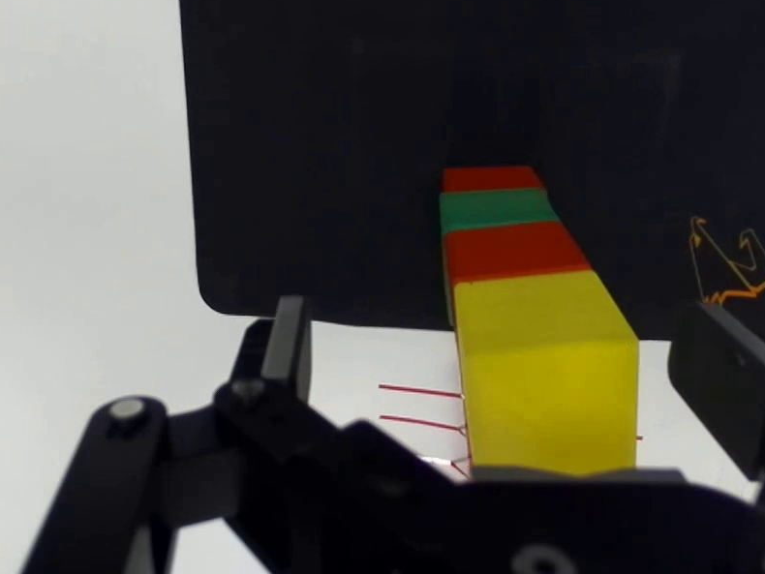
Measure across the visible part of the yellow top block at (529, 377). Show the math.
Physical span ≈ 4.8 cm
Edge pixels: (463, 384), (637, 367)
Span in the image = √((637 − 463)² + (384 − 367)²) = 175 px
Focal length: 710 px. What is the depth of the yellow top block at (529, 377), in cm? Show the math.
Distance from the camera = focal length × physical span / span in the image = 710 × 4.8 / 175 = 19.5 cm
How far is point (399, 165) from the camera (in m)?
0.398
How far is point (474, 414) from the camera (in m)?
0.208
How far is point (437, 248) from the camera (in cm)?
41.4
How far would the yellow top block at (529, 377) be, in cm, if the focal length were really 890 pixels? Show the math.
Distance from the camera = focal length × physical span / span in the image = 890 × 4.8 / 175 = 24.4 cm
